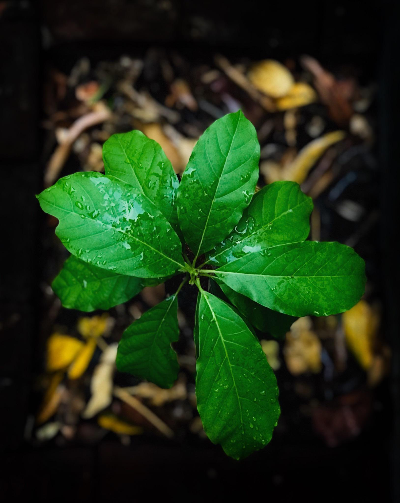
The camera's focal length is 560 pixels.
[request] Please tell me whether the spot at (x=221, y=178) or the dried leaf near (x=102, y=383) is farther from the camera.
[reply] The dried leaf near (x=102, y=383).
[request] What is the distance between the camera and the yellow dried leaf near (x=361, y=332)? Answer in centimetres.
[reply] 56.3 cm.
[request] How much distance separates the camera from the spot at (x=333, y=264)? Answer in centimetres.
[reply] 33.6 cm.
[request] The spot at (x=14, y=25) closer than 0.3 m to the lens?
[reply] Nope.
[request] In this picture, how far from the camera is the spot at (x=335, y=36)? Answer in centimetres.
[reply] 56.4 cm.
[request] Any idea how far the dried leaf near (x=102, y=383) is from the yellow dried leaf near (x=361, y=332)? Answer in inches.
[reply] 10.4 in.
